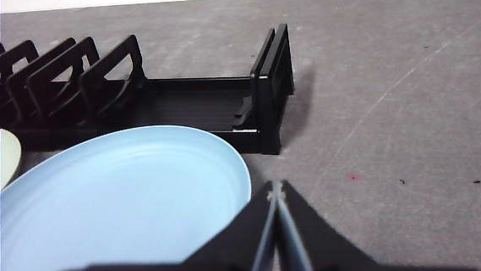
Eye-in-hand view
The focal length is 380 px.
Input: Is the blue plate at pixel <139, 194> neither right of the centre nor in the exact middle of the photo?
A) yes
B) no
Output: A
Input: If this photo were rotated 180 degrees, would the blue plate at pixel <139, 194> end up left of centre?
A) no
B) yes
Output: A
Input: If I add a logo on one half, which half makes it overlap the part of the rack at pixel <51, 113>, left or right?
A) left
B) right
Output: A
